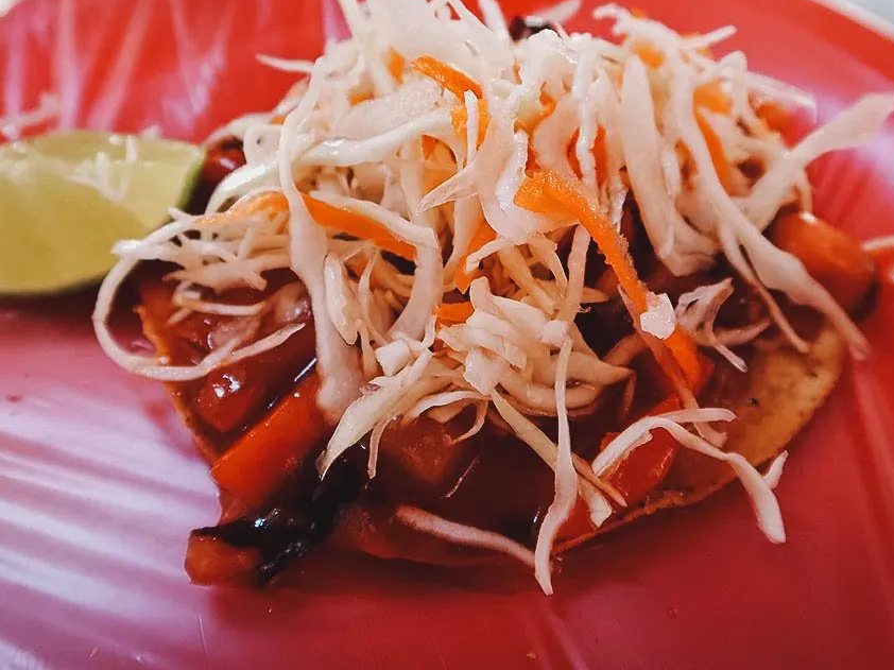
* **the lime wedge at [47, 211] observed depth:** 174mm
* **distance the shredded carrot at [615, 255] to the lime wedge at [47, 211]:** 85mm
